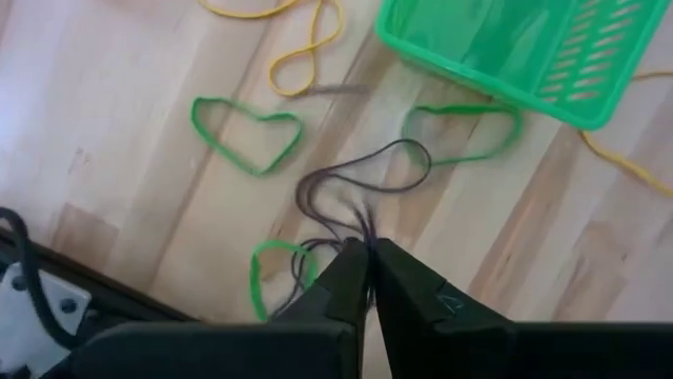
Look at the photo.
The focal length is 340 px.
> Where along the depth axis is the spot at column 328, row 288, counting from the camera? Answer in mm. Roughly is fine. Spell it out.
Seventy-one millimetres.
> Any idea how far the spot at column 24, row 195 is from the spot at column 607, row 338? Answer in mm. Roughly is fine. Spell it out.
Two hundred ninety-three millimetres.
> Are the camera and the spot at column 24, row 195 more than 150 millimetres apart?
Yes.
